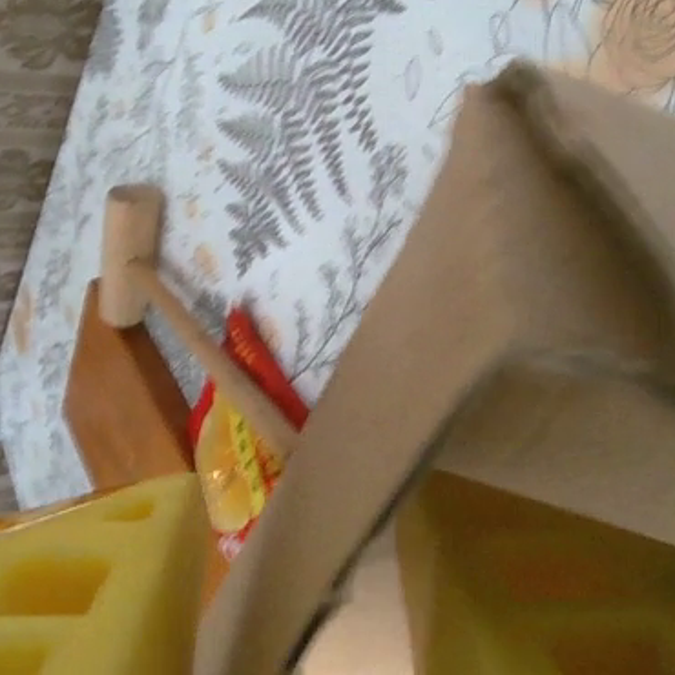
Which direction in the camera image, left or right, would you advise sending the gripper so it ends up nearer the wooden mallet at (x=132, y=287)?

left

To decrease the gap between the wooden mallet at (x=132, y=287) and the red packet at (x=238, y=469) by moving only the wooden mallet at (x=132, y=287), do I sweep it left or right in the image?

right

